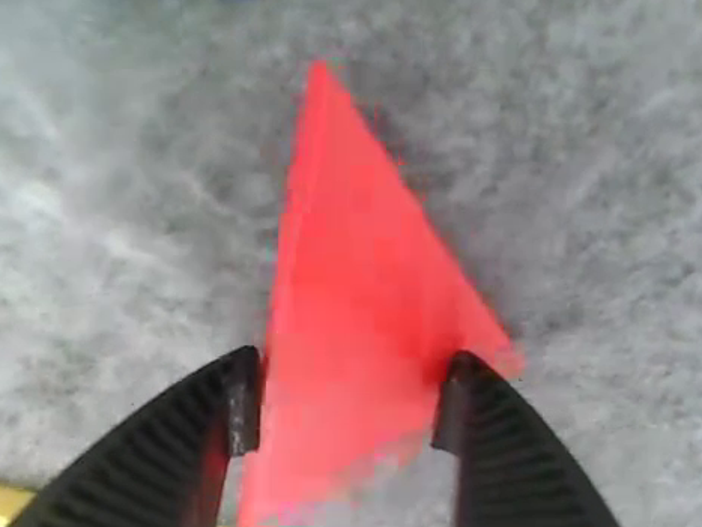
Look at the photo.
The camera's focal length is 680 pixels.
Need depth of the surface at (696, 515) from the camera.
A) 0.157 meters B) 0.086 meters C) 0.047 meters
A)
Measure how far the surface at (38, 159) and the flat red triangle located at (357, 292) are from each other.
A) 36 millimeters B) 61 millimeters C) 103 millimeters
B)
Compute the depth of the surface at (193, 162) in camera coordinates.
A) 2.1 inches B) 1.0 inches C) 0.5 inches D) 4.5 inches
D)
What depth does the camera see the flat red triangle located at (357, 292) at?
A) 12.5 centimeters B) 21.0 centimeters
A)
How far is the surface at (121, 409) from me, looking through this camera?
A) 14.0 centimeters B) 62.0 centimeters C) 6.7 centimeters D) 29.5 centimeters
A)
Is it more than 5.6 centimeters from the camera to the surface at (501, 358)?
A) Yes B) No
A)
